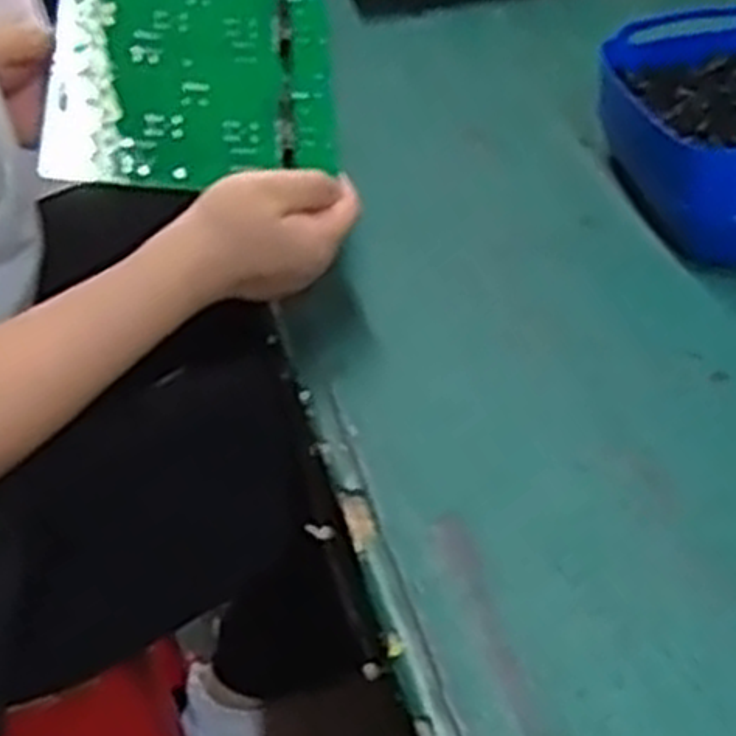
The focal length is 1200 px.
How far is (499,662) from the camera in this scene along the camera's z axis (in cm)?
52.1

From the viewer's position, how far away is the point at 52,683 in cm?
79.7

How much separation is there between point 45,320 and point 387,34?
51.2cm

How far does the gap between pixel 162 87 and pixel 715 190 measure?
33.8cm

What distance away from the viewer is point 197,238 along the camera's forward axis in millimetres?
659

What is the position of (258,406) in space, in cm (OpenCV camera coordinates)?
(-7.2, 2.5, 79.9)

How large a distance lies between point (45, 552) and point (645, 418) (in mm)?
388

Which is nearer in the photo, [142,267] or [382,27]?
[142,267]

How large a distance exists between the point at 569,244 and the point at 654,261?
0.181ft

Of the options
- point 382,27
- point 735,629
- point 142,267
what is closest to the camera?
point 735,629

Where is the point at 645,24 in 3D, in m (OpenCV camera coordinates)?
(0.191, -0.236, 0.825)

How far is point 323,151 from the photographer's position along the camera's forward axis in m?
0.727

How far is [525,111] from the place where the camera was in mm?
894

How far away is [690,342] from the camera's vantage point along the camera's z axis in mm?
681

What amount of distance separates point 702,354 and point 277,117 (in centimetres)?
28.9

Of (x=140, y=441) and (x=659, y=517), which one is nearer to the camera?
(x=659, y=517)

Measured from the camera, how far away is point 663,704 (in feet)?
1.631

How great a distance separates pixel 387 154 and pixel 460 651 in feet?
1.389

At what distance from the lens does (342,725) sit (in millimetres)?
1086

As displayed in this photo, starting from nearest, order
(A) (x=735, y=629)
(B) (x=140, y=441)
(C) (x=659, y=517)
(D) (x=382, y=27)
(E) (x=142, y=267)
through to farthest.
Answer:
(A) (x=735, y=629), (C) (x=659, y=517), (E) (x=142, y=267), (B) (x=140, y=441), (D) (x=382, y=27)

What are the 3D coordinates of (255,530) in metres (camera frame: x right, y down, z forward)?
(-0.076, 0.111, 0.823)

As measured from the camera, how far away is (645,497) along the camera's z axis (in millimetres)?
594

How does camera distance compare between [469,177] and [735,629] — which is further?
[469,177]
